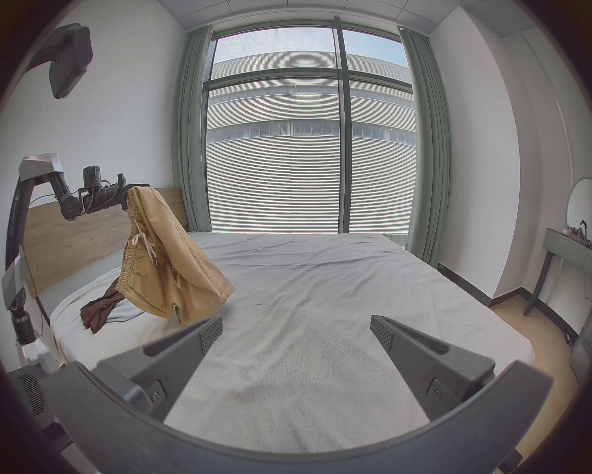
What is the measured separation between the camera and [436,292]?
516 millimetres

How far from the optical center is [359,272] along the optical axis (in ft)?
2.44

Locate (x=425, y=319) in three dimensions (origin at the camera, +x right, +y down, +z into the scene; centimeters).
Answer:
(41.3, 26.3, 38.8)

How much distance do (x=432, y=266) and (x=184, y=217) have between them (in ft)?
8.61

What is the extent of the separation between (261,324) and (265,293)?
162 millimetres

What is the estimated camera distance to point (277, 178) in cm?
150.2

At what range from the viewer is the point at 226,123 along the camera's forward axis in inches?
53.36

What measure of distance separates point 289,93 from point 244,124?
0.55m

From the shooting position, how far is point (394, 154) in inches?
51.37

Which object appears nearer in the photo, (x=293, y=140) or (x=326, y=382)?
(x=326, y=382)

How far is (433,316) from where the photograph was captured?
39.5cm

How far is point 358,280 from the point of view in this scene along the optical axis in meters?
0.67

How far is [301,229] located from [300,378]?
1.41 meters

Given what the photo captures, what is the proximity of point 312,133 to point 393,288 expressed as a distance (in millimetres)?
1481

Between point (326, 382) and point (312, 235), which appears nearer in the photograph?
point (326, 382)

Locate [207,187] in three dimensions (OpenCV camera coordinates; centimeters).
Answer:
(-93.7, -52.6, 150.9)

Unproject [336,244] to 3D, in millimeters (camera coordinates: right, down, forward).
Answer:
(295, 53, 1150)

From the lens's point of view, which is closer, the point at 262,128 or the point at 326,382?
the point at 326,382

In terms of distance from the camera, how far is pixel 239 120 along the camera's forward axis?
4.419 feet

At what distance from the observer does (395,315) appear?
43.7 centimetres

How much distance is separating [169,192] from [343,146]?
1.69 metres
